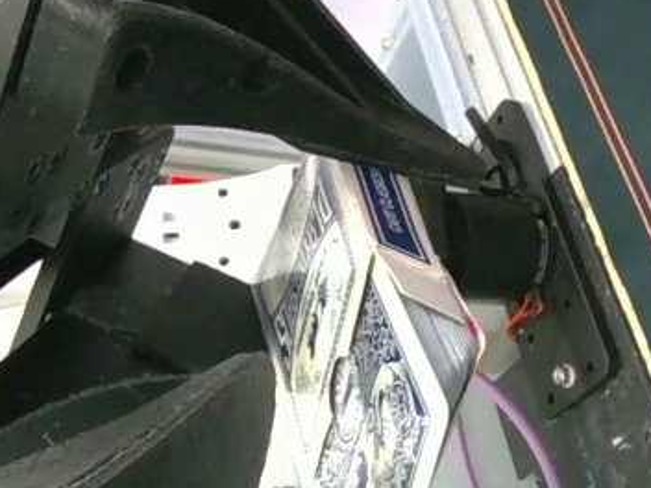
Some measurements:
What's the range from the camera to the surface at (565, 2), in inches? About 18.6 in.
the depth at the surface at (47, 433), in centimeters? Around 18.1 cm.
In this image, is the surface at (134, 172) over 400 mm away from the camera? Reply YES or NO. NO
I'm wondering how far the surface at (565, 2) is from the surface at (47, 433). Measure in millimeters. Around 401 mm.
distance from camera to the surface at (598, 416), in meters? Looks like 0.420 m.
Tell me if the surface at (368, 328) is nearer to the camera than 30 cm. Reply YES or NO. YES
